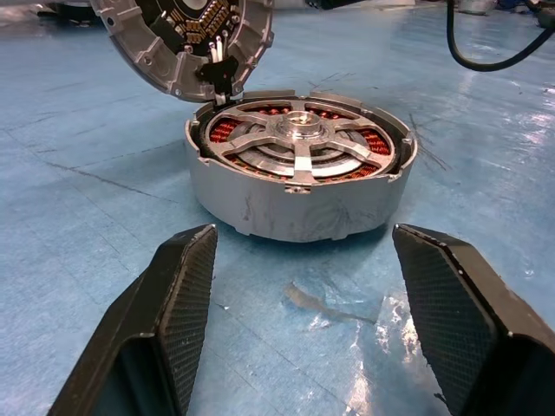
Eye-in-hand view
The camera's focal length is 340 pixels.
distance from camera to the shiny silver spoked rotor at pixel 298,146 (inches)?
5.5 inches
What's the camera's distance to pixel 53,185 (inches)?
6.1 inches
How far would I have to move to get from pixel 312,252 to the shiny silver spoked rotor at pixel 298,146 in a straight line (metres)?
0.043 metres
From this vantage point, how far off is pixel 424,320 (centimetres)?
9.1 centimetres
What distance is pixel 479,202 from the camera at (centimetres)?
16.7 centimetres
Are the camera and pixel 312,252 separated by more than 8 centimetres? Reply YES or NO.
YES
